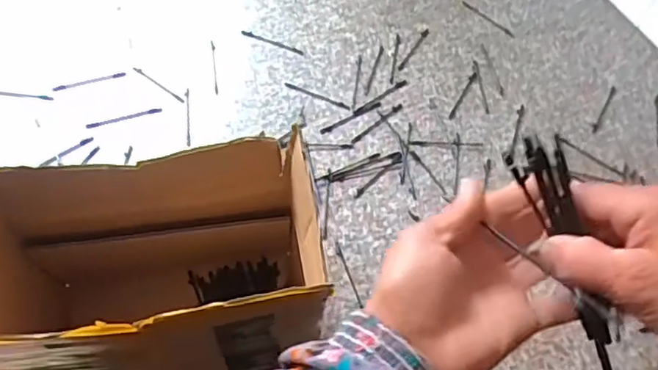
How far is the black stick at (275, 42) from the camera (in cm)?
101.7
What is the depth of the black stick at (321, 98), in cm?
95.9
